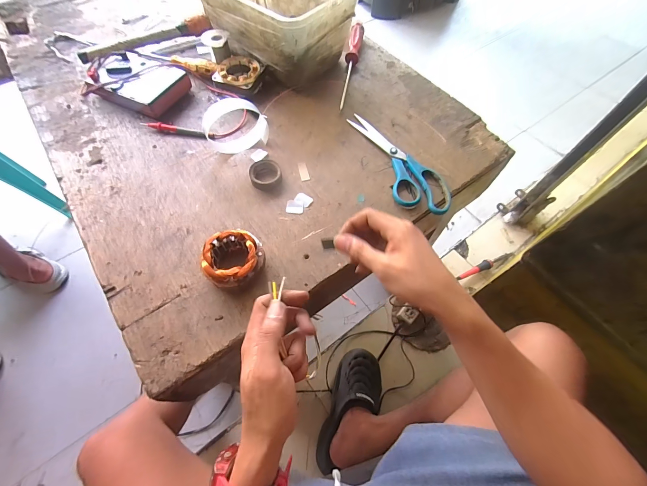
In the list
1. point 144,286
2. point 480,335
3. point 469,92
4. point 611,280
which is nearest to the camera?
point 480,335

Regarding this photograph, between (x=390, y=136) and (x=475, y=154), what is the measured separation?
0.471 feet

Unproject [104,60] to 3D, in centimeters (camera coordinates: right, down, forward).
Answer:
(-39.3, -32.8, 53.4)

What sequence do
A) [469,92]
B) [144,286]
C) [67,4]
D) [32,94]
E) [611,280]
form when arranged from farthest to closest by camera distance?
[469,92] > [67,4] > [32,94] > [611,280] > [144,286]

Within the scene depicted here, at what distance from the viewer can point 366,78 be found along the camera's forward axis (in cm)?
58.5

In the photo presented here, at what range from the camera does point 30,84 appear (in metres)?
0.548

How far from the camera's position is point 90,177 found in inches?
17.76

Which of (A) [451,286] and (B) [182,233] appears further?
(B) [182,233]

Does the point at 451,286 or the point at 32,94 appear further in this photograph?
the point at 32,94

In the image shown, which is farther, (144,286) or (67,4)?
(67,4)

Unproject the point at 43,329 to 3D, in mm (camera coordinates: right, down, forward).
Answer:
(-929, 286, 987)

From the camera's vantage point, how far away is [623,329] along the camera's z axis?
48.2 centimetres

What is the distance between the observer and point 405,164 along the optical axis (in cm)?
47.3

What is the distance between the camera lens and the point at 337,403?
2.240ft

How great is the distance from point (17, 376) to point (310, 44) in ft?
4.141

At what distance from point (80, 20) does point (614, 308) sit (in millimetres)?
1178

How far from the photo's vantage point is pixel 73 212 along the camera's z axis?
16.65 inches

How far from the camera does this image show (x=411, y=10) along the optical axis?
206.1 cm

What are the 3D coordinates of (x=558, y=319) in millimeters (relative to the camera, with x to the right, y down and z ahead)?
(465, 151, 587)

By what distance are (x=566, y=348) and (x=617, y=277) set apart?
0.134 meters

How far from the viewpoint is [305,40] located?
469 millimetres

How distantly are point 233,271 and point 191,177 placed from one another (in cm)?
20.3

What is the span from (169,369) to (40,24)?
0.831 meters
